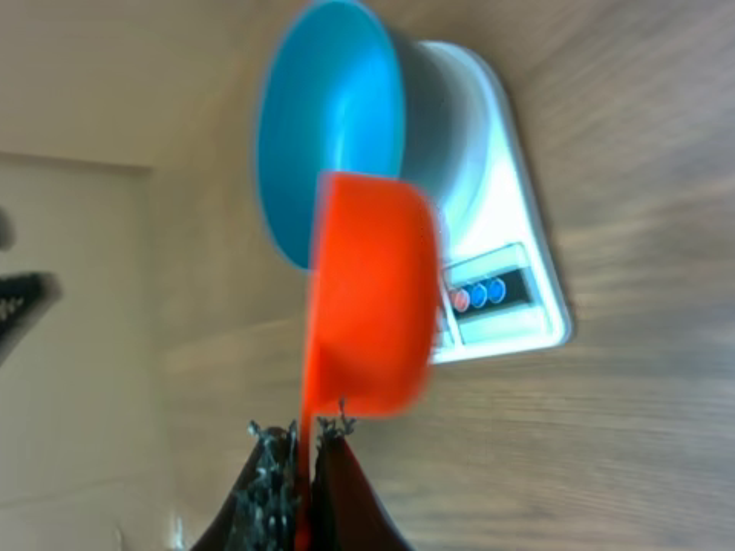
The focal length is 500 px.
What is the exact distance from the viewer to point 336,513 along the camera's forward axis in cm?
6.3

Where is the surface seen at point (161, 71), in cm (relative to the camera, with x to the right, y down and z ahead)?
(-28.2, -28.0, 65.0)

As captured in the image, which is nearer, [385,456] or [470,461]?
[470,461]

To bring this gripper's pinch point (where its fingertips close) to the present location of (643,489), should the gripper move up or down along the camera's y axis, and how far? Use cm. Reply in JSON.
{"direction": "down", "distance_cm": 7.5}

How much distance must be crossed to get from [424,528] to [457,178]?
27.0 cm

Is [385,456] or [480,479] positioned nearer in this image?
[480,479]

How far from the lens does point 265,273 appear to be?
584 millimetres

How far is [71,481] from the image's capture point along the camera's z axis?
818 millimetres

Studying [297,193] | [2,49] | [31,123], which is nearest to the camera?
[297,193]

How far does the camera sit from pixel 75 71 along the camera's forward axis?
0.61 metres

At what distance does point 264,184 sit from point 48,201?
0.69 metres

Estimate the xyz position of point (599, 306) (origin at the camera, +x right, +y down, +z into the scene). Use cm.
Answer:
(12.4, 1.7, 28.2)

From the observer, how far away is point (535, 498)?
0.32 m

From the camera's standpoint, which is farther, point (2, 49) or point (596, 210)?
point (2, 49)

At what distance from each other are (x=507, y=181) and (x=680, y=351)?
0.398ft

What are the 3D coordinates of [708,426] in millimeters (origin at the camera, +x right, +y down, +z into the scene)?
(156, 70, 246)

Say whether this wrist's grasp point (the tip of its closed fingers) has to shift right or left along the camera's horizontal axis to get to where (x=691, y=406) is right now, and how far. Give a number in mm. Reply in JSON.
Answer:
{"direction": "right", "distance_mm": 162}

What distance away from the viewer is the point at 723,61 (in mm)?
235

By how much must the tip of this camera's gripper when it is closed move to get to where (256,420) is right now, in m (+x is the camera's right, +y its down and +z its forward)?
(-0.131, 0.148, 0.523)

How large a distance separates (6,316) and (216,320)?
483 mm

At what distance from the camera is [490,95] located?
0.987 ft

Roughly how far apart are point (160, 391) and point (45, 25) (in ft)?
2.19

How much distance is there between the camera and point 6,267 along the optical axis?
796 mm

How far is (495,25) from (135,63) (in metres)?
0.51

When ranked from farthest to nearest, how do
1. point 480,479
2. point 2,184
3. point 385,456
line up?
point 2,184, point 385,456, point 480,479

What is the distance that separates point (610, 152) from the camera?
0.27 metres

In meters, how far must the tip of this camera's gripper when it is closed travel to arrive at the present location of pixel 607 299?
0.23
